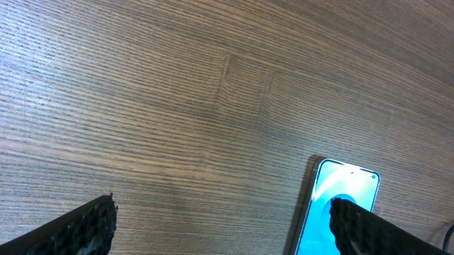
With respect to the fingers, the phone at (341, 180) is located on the right.
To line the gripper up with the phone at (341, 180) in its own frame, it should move 100 mm right and 56 mm down.
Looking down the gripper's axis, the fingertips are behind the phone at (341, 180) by 88 mm.
